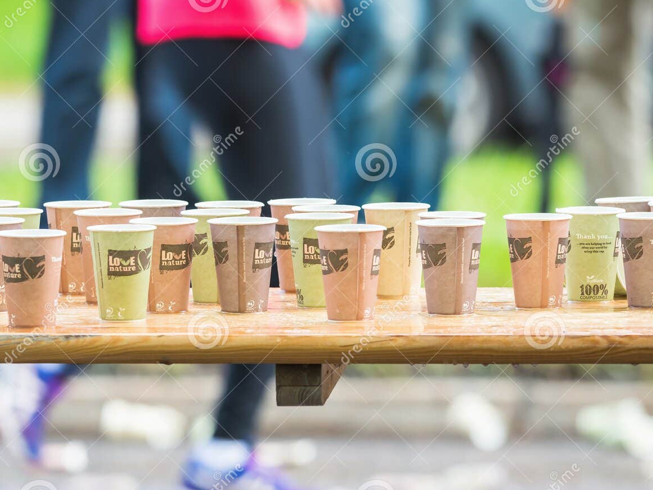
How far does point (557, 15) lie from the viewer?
322 inches

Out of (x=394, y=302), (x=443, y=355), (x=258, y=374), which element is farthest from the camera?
(x=258, y=374)

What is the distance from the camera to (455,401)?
858 cm

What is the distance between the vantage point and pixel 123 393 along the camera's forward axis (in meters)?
8.60

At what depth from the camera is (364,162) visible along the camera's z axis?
8.18 metres

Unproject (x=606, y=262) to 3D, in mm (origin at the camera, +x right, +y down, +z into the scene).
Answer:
(539, 34, 4251)

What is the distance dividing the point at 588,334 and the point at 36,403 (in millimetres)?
4907

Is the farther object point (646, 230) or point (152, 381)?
point (152, 381)

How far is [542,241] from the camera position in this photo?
4.12 m

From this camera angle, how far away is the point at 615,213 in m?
4.20

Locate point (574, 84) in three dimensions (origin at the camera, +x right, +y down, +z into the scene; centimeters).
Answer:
(92, -60, 820)

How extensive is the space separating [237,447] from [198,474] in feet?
0.57

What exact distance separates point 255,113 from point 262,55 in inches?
10.4

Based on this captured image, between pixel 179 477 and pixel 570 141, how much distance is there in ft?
6.26

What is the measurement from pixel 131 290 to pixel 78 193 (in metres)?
4.09

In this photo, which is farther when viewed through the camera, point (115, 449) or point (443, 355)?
point (115, 449)

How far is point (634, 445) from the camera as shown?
8.51m

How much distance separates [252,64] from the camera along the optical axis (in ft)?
25.5

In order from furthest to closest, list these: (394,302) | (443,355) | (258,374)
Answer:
(258,374), (394,302), (443,355)

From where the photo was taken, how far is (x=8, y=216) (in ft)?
14.2

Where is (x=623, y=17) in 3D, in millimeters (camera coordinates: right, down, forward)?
(1099, -841, 8180)

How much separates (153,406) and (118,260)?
15.5ft
